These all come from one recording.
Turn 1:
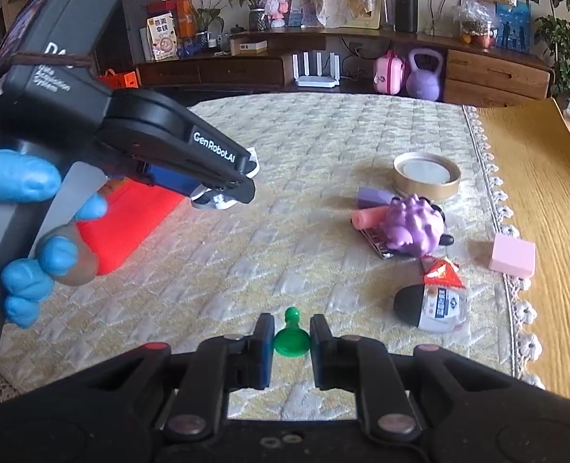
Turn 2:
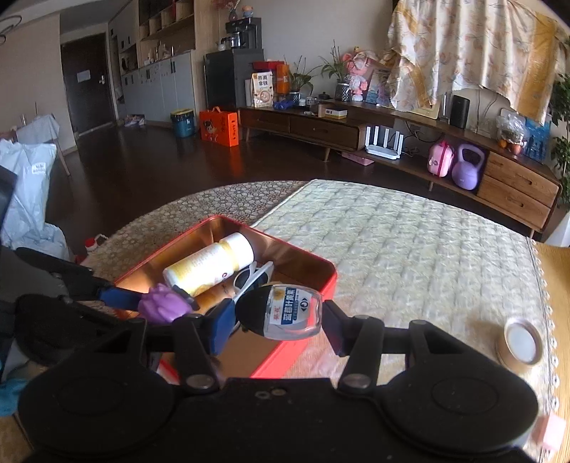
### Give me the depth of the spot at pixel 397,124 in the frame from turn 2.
1.557m

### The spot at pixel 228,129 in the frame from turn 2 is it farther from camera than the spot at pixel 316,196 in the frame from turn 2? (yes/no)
yes

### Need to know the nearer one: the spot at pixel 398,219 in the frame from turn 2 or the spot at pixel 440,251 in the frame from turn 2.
the spot at pixel 440,251 in the frame from turn 2

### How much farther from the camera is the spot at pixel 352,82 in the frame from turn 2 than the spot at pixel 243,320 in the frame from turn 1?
1.331m

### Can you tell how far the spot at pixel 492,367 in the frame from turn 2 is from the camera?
0.050m

